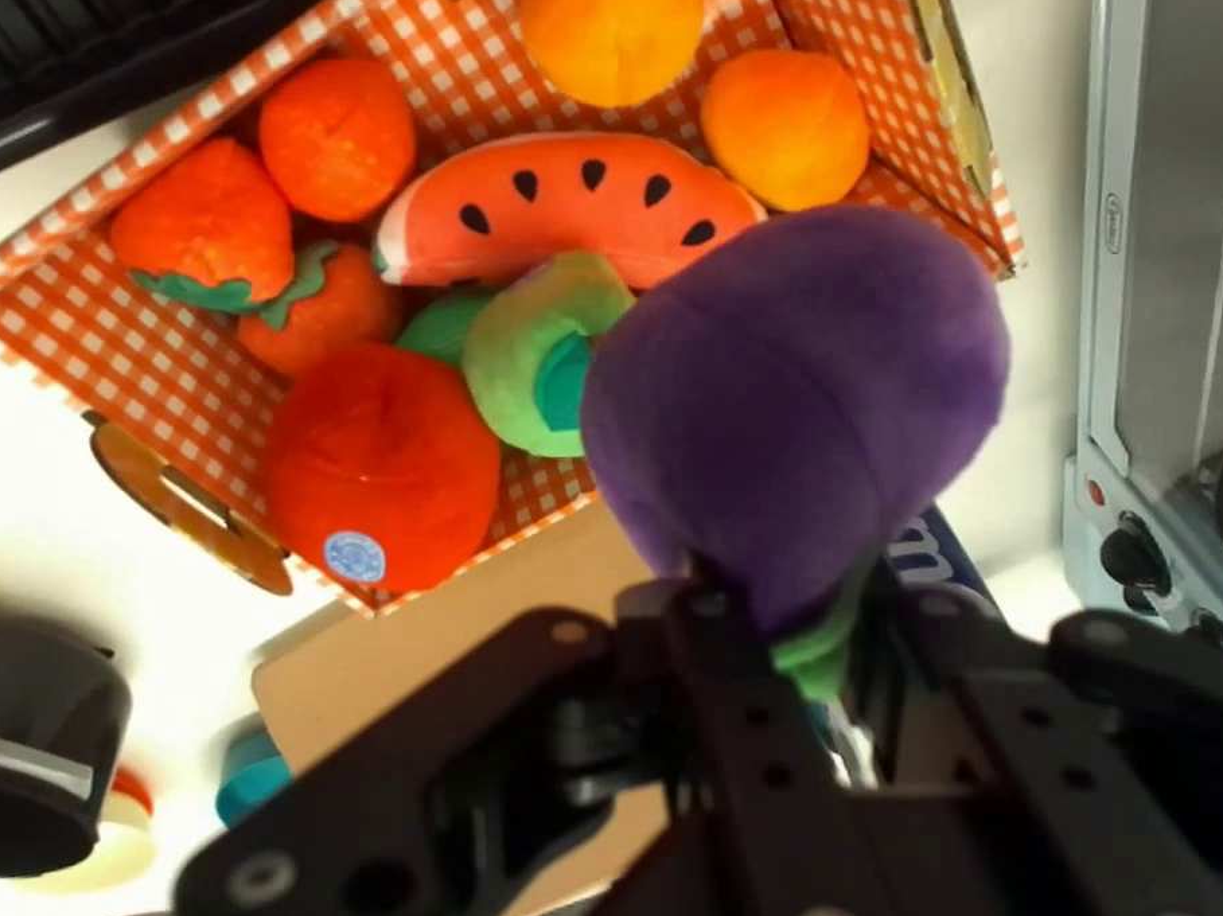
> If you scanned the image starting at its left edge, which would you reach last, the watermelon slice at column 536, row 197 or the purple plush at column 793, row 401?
the purple plush
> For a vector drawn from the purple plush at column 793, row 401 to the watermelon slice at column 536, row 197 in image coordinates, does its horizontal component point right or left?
left
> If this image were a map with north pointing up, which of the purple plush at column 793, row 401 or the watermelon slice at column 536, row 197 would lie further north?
the watermelon slice
